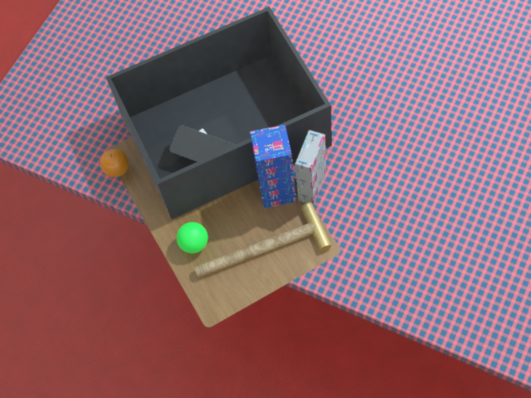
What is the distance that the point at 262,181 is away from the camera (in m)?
1.860

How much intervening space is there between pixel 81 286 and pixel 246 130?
0.985m

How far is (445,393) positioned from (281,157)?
1.099 metres

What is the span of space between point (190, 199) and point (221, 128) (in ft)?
0.713

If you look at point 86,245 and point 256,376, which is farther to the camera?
point 86,245

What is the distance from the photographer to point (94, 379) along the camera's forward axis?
2.636 metres

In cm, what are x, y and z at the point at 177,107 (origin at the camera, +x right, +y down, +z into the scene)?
(-20.9, -21.6, 210.5)

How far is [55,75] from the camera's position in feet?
7.143

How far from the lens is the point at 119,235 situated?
2.843m

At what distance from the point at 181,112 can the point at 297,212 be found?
0.381 metres

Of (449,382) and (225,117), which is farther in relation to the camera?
(449,382)

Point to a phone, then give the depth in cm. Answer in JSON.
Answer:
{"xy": [196, 144], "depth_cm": 199.3}

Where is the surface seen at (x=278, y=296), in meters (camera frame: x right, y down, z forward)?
(0.039, 0.296, 2.710)

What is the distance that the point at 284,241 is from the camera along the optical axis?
1.910 meters

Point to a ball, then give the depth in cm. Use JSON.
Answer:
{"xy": [192, 237], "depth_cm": 188.3}

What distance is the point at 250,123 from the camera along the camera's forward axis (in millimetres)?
2070

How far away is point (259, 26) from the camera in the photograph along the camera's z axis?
2.037m

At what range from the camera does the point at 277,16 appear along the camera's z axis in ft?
7.241

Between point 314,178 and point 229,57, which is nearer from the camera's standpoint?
point 314,178
